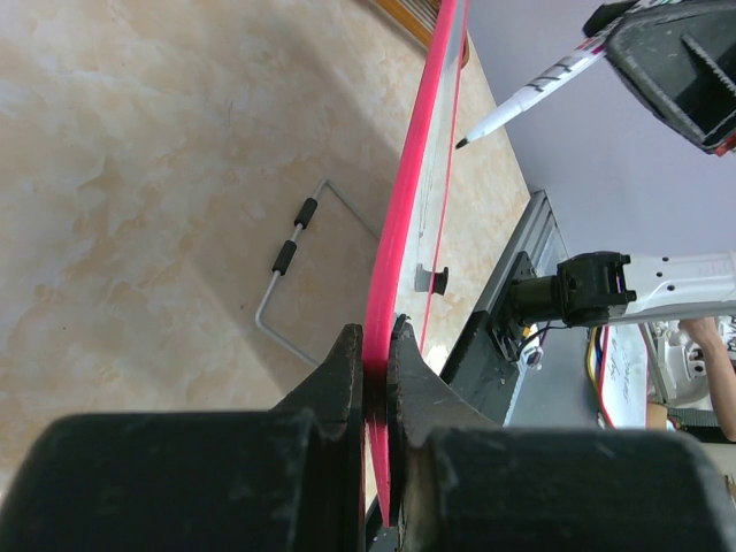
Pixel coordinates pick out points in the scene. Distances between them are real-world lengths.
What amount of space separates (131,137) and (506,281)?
19.83 inches

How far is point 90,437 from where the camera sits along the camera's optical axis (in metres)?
0.040

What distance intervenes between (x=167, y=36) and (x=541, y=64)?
0.640 meters

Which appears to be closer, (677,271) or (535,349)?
(677,271)

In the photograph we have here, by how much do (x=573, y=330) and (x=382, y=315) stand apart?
83.9 cm

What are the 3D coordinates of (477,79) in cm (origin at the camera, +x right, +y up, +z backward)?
(16.3, 30.9, -70.1)

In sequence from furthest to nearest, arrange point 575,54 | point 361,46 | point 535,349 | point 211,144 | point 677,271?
point 535,349, point 677,271, point 361,46, point 211,144, point 575,54

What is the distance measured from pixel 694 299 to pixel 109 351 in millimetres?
578

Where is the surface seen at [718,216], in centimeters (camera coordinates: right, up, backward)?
(57.1, 10.0, -73.7)

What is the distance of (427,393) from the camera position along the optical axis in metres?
0.092

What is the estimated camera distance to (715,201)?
0.727 m

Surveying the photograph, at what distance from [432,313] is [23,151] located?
37.1cm

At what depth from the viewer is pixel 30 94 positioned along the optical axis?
22.4 centimetres

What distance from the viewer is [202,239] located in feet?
0.938

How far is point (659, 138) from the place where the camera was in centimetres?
71.6

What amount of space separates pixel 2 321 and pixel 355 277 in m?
0.248

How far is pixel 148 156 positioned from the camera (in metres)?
0.266

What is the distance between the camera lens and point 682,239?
782mm

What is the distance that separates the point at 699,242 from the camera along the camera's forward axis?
0.771 m

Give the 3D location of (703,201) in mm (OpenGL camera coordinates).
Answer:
(546, 124, -736)

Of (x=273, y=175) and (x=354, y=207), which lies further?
(x=354, y=207)

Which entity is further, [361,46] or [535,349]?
[535,349]

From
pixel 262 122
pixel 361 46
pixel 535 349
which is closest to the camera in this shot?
pixel 262 122
